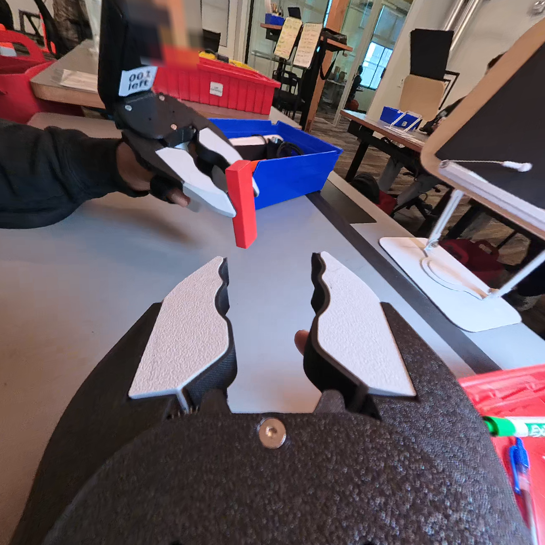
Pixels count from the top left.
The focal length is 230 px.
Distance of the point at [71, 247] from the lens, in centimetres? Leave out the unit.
28.5
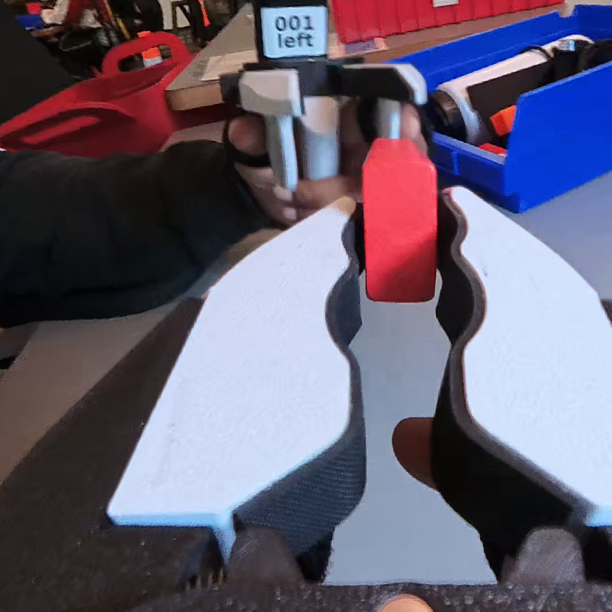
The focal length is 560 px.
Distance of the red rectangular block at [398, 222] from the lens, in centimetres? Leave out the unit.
11.3
